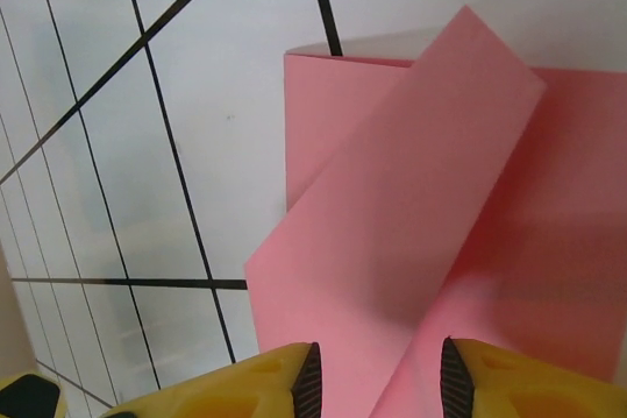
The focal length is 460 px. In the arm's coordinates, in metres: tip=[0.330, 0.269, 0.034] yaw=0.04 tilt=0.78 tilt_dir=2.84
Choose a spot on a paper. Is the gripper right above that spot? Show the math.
Paper: pixel (347, 276)
Where the gripper would land: (443, 324)
Error right in the picture ≈ -0.027 m
Error up in the picture ≈ 0.006 m
Picture right, in the arm's axes = (cos(yaw), sin(yaw)) = (cos(0.04), sin(0.04)) = (0.999, 0.040)
Picture up, in the arm's axes = (-sin(yaw), cos(yaw)) = (-0.040, 0.999)
Move = error right * picture right + error up * picture up = -0.027 * (0.999, 0.040) + 0.006 * (-0.040, 0.999) = (-0.027, 0.005) m
Goal = tip + move = (0.330, 0.269) + (-0.027, 0.005) = (0.303, 0.274) m
Length of the move = sqrt((-0.027)^2 + 0.005^2) = 0.027 m
Lined up (within 0.02 m)? 0.027 >= 0.02, so no
